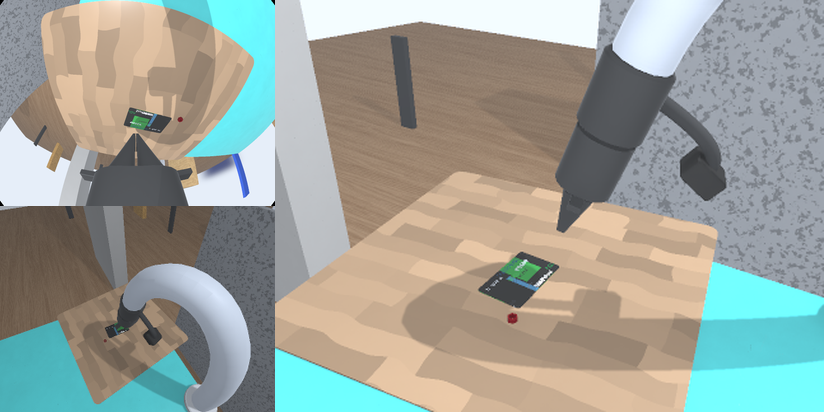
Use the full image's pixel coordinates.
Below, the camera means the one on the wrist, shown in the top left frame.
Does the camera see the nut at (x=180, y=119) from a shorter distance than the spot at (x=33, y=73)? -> Yep.
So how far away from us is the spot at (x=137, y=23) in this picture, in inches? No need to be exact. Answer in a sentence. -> The range from the camera to the spot at (x=137, y=23) is 4 inches.
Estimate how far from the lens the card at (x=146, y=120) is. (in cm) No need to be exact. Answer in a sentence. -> The card at (x=146, y=120) appears at a camera distance of 20 centimeters.
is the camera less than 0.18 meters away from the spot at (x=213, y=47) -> Yep.
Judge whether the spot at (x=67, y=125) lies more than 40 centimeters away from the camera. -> Nope.
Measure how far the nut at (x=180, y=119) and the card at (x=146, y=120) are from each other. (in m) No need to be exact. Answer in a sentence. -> Going straight from the nut at (x=180, y=119) to the card at (x=146, y=120) covers 0.07 meters.
